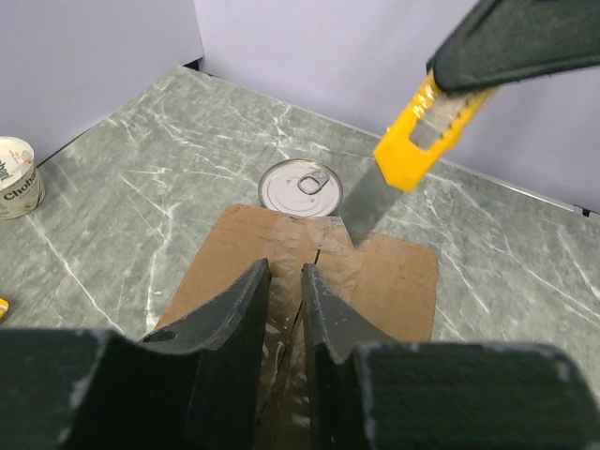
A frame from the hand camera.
Operator: Estimate the distance from the camera to the spot at pixel <165, 186>. I need it in inches.
Robot: 18.3
Operator: Estimate depth: the spot at pixel <362, 122>. I need it in inches.
Robot: 22.7
Operator: Which is at less depth: the spot at pixel <517, 119> or the spot at pixel <325, 250>?
Robot: spot at pixel <325, 250>
Operator: What's the camera depth reading for the spot at pixel <471, 138>? I need it in inches.
Robot: 20.0
Operator: Measure the spot at pixel <471, 138> to the spot at pixel <165, 186>, straight line. I need it in inches.
Robot: 16.4
Operator: How far is the spot at pixel <589, 193> from me, looking through this camera? I need it in inches.
Robot: 19.1
Operator: In this picture, how far from the camera is the spot at pixel <320, 124>? I need it in inches.
Robot: 21.3
